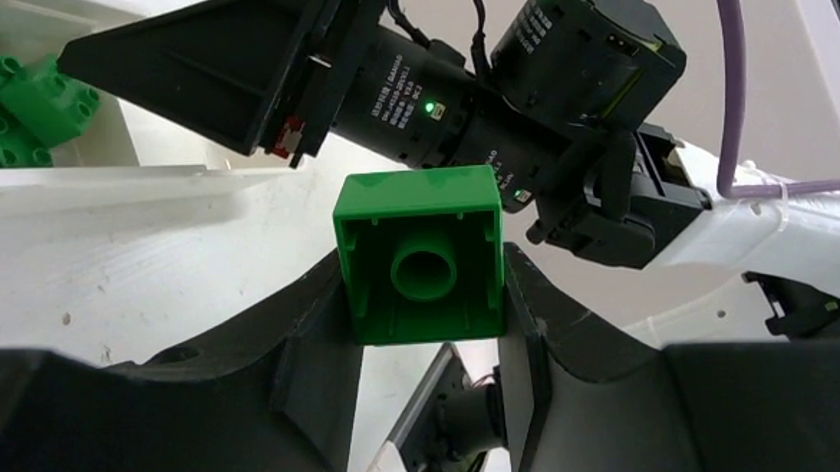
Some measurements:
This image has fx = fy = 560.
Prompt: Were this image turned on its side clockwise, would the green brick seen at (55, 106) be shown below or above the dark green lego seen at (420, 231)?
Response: above

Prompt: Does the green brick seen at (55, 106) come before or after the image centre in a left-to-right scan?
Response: before

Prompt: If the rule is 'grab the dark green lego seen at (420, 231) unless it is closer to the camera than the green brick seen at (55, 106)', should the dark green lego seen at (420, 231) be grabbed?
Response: no

